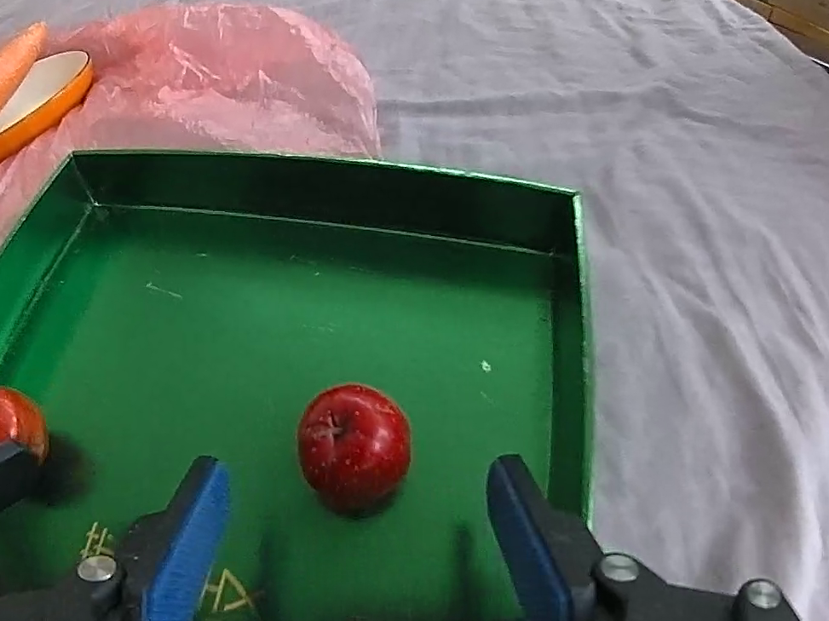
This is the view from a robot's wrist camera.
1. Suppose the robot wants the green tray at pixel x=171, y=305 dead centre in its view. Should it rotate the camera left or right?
left
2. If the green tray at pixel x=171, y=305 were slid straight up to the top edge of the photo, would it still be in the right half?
no
